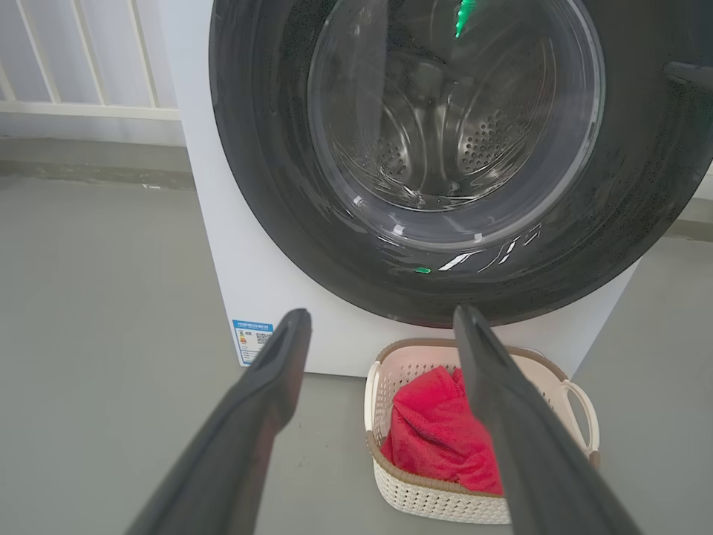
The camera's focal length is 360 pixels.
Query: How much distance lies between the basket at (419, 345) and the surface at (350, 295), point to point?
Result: 16.1 centimetres
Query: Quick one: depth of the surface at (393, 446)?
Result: 49.3 centimetres
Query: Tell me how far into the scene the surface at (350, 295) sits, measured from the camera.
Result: 52.5 centimetres
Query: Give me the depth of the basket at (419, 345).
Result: 59.5 centimetres
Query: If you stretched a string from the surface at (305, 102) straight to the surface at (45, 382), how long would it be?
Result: 72.9 centimetres
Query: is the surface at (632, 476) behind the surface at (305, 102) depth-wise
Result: yes
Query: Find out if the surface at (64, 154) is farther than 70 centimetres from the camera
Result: yes
